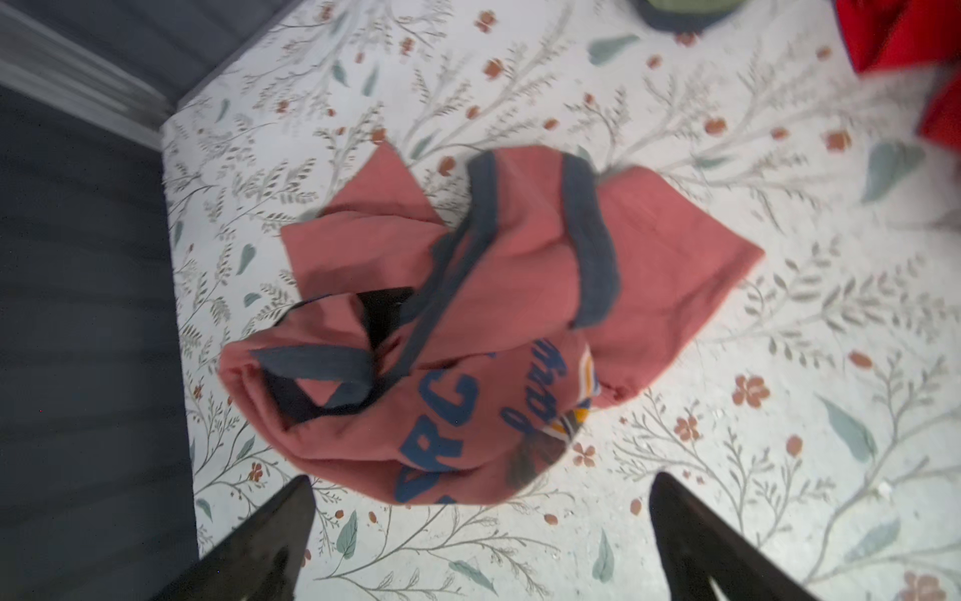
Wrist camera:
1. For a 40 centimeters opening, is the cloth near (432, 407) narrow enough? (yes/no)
yes
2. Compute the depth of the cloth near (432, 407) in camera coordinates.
roughly 13.7 centimeters
